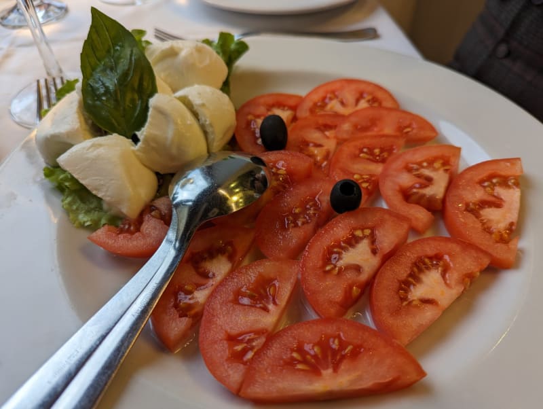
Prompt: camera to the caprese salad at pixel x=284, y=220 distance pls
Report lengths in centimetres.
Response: Approximately 29.9 centimetres.

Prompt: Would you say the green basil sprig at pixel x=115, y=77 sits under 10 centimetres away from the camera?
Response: No.

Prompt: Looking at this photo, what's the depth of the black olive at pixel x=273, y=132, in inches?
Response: Approximately 12.9 inches.

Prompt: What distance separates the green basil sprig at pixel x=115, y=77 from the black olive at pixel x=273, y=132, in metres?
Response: Approximately 0.094 metres.

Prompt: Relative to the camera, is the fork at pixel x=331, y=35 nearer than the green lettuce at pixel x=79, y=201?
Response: No.

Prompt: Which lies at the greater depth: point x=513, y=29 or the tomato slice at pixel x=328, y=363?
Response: Point x=513, y=29.

